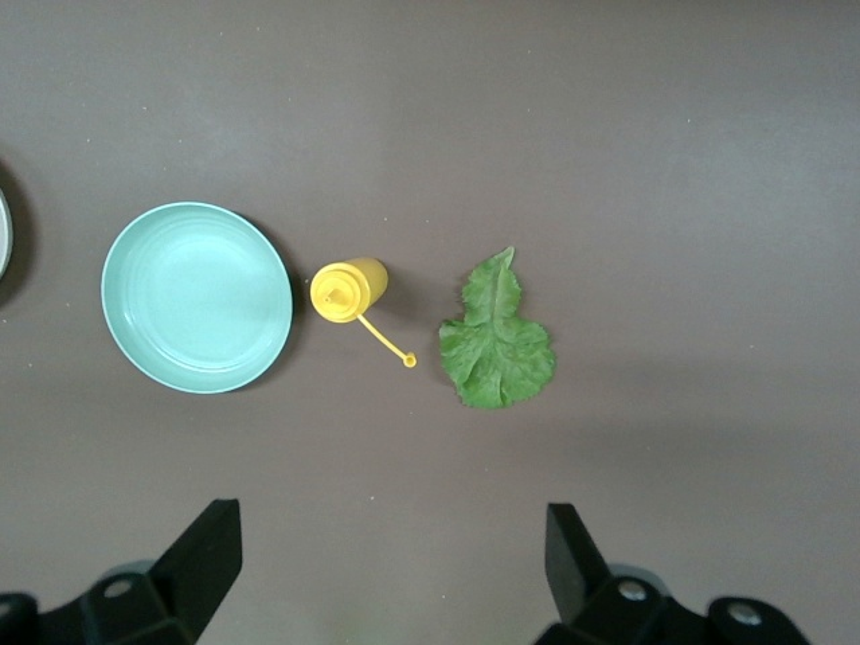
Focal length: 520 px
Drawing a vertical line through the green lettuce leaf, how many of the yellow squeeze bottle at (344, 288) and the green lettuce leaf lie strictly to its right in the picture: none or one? None.
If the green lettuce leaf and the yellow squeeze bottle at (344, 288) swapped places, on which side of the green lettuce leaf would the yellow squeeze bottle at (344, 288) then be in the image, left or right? Right.
